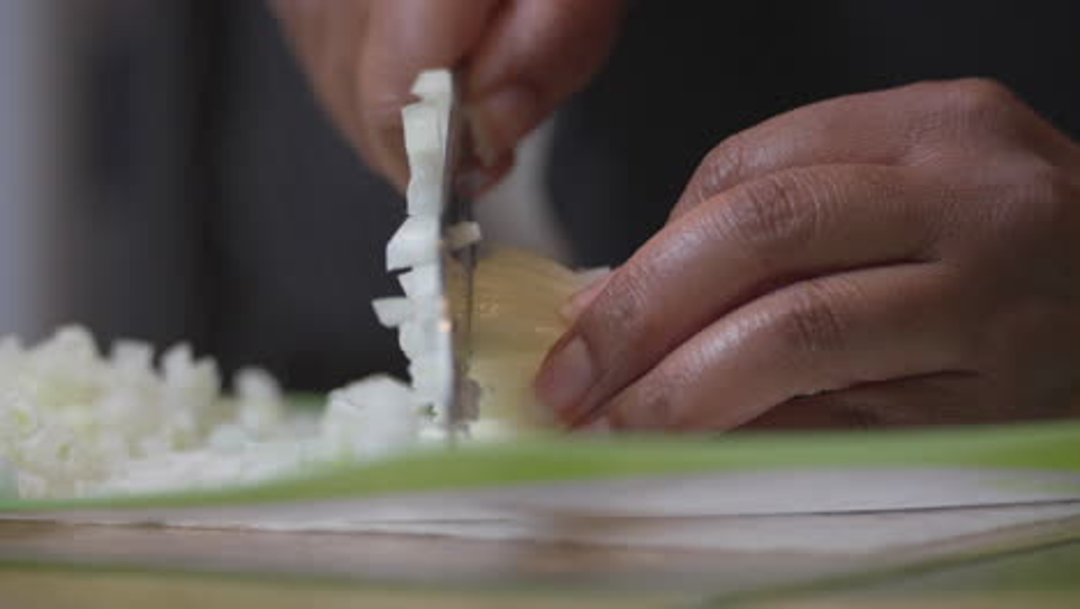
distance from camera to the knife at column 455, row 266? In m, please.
0.331 m or so.
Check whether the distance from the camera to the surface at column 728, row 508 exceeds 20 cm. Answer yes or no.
Yes
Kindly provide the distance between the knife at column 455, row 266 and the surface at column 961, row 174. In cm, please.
Straight line: 9.7 cm.
